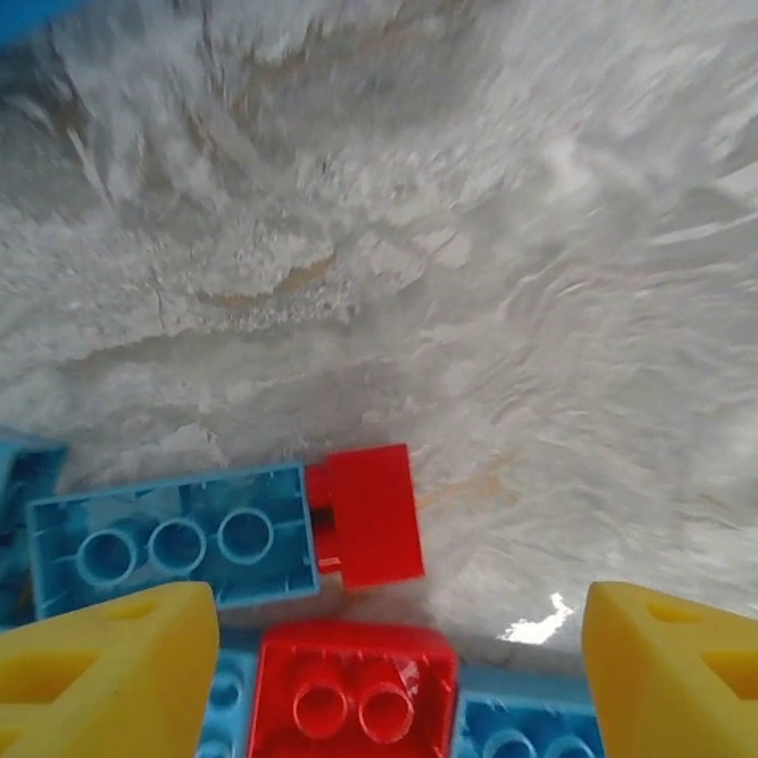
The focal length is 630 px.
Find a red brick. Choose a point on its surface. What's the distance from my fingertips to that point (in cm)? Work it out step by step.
Where the fingertips would meet: pixel (399, 616), depth: about 9.3 cm
Red brick: pixel (351, 692), depth: about 15.1 cm
Forward = object depth - fingertip depth = 15.1 - 9.3 = 5.8 cm
Right of the fingertips: about -1.1 cm
Down from the fingertips: about 4.0 cm
Total distance = sqrt(forward^2 + right^2 + down^2) = sqrt(5.8^2 + (-1.1)^2 + 4.0^2) = 7.1 cm
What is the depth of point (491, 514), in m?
0.180
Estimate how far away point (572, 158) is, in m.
0.191
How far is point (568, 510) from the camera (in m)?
0.183
